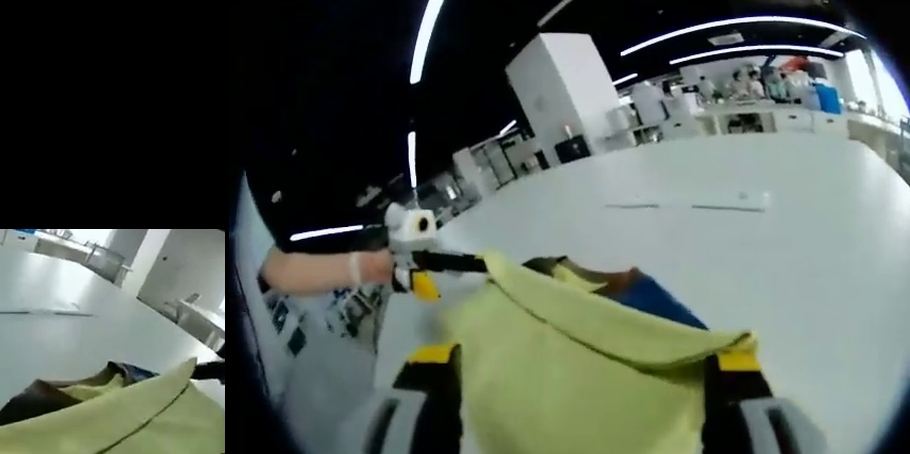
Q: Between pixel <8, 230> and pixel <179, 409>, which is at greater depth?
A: pixel <8, 230>
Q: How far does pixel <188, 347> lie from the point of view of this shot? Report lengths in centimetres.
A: ~63 cm
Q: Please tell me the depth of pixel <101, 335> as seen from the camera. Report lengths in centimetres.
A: ~40 cm
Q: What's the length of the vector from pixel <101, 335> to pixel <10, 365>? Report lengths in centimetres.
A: ~20 cm
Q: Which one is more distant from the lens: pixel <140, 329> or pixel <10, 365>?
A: pixel <140, 329>
